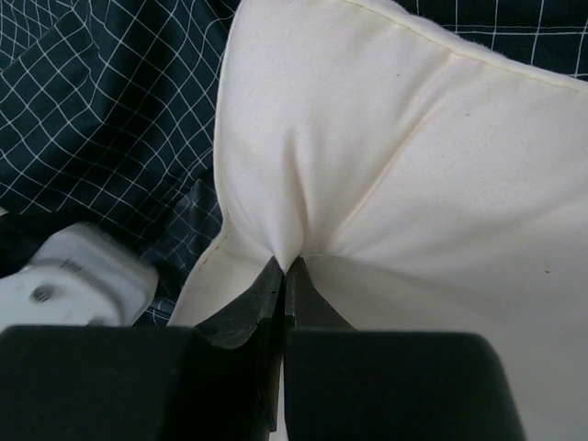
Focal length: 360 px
Q1. Quick one: depth of the spot at pixel (553, 230), in cm? Number only.
A1. 16.2

Q2. Estimate the distance between the camera and the spot at pixel (453, 287). Answer in cm. Number only.
A2. 17.6

Q3. Please report the distance between the lens and the spot at pixel (216, 327). Answer in cm. Number only.
A3. 7.6

Q4. Tell me the distance from the camera to the spot at pixel (512, 143). Answer in cm. Number only.
A4. 15.7

Q5. Estimate depth: the spot at pixel (232, 141). Answer in cm. Number only.
A5. 16.6

Q6. Could you estimate how far the spot at pixel (517, 160) is from the camera, in cm? Number only.
A6. 15.7

Q7. Range to the spot at pixel (538, 216), in cm? Number only.
A7. 16.2

